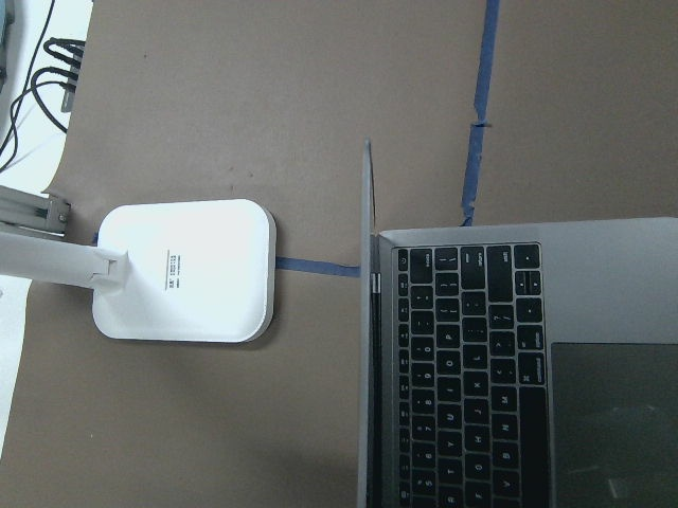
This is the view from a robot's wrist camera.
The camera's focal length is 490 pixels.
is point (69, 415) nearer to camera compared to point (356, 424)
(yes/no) No.
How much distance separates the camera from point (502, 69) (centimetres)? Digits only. 37.9
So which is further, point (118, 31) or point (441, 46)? point (118, 31)
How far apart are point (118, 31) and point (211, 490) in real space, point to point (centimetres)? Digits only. 44.7
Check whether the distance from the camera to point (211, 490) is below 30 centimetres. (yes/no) No.
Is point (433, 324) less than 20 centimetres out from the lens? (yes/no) No.
